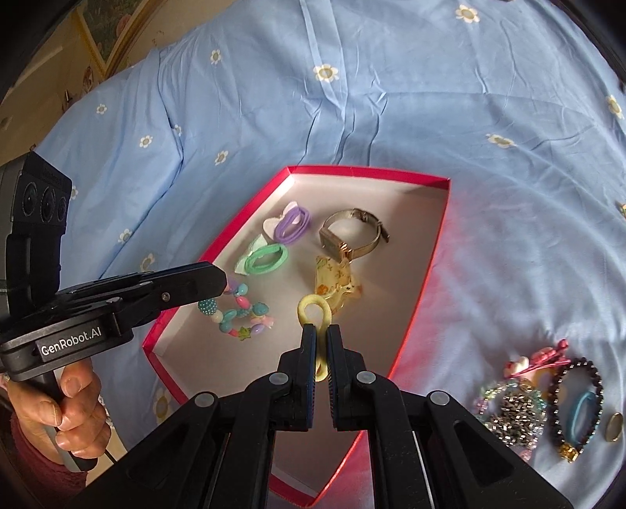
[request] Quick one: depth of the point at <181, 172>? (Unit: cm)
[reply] around 60.5 cm
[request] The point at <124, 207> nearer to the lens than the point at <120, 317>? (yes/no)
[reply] no
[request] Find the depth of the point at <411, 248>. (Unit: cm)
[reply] around 19.0 cm
